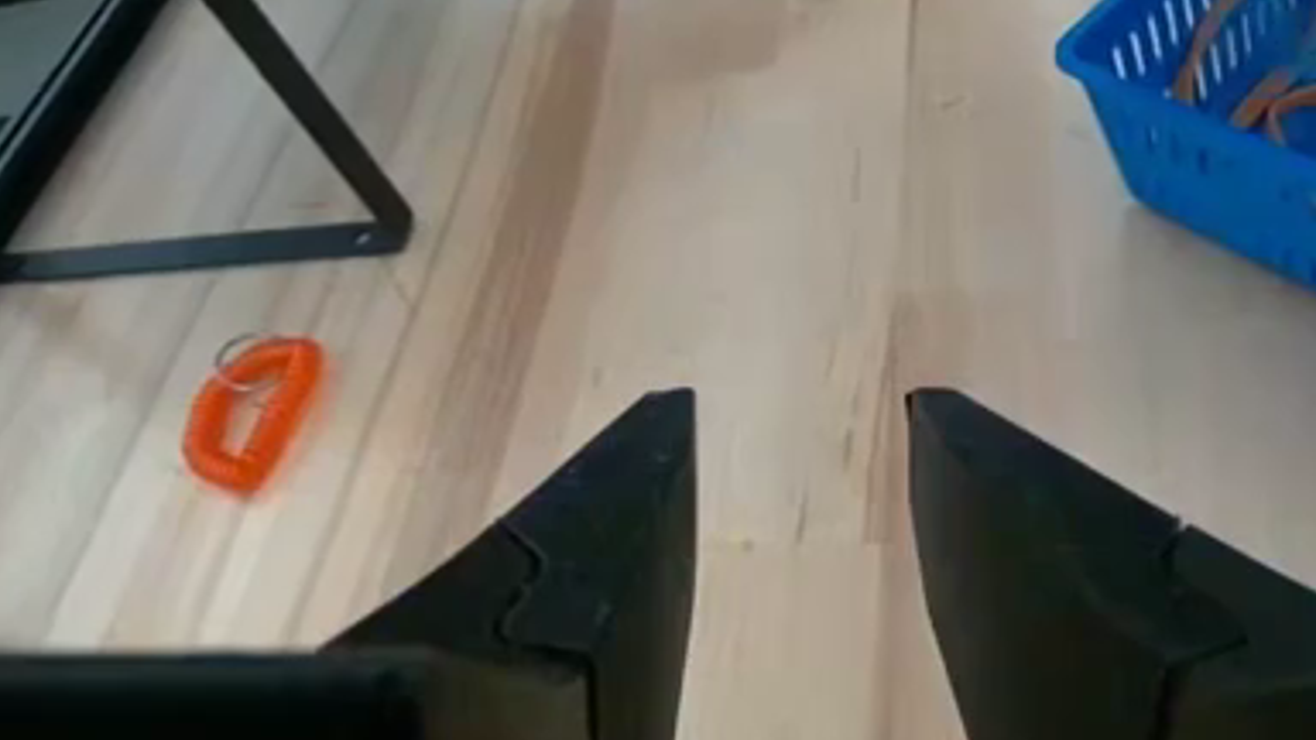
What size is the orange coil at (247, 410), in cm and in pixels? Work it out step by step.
Real size ≈ 5.0 cm
Opposite edges: (212, 482), (282, 341)
Size in the image = sqrt((282 - 212)^2 + (482 - 341)^2) = 157 px
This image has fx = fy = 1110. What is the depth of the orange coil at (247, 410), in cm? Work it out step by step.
Depth = focal length * real size / size in the image = 1110 * 5.0 / 157 = 35.4 cm
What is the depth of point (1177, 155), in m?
0.275
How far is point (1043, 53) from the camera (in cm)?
35.4
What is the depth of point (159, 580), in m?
0.334
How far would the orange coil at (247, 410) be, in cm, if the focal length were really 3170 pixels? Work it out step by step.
Depth = focal length * real size / size in the image = 3170 * 5.0 / 157 = 101.0 cm
